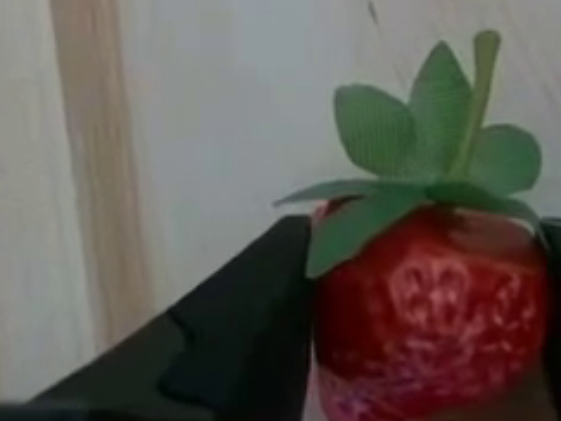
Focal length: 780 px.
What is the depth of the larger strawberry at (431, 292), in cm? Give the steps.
Real span ≈ 3.8 cm
Edges: (404, 103), (448, 407)
Apparent span = √((448 − 404)² + (407 − 103)²) = 307 px
Distance from the camera = focal length × real span / apparent span = 780 × 3.8 / 307 = 9.7 cm
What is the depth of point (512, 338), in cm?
9.1
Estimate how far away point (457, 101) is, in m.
0.10
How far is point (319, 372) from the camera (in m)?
0.10
